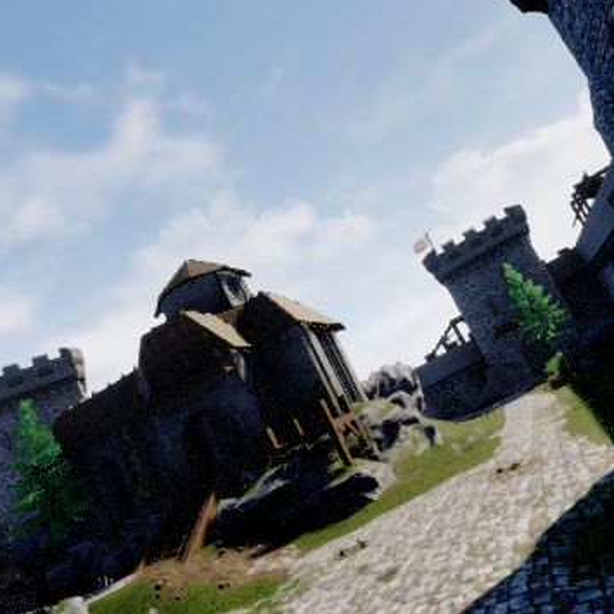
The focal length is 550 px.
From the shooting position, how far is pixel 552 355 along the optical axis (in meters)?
56.4

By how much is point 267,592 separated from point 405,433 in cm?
1376

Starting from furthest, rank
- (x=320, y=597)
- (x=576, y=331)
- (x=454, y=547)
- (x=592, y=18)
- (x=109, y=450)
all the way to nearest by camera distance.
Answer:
(x=576, y=331), (x=109, y=450), (x=592, y=18), (x=320, y=597), (x=454, y=547)

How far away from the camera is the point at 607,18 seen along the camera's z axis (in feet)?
46.4

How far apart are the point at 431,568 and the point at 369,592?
4.94 feet

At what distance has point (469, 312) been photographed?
193 feet

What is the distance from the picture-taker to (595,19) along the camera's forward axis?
14947 millimetres

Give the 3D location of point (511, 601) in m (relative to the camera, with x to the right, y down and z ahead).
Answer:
(3.03, 4.37, 7.80)

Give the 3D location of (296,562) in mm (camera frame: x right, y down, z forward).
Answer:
(-298, 8849, 18813)

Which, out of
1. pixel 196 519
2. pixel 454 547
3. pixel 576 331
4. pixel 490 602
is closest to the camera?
pixel 490 602

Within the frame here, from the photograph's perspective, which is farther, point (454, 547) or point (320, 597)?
point (320, 597)

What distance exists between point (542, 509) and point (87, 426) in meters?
32.5

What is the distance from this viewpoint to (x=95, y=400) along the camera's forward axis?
126 feet

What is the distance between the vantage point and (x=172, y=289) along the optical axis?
3502cm

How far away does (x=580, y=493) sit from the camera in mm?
11103

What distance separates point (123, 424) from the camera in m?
35.2

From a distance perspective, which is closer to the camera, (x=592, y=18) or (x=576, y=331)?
(x=592, y=18)

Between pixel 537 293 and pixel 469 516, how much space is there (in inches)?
1553

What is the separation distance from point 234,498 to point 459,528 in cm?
1392

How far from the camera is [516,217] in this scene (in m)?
56.8

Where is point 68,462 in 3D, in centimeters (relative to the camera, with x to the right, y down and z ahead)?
(-1432, 957, 3469)

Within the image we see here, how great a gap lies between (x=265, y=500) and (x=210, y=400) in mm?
8386

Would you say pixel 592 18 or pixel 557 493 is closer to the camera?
pixel 557 493
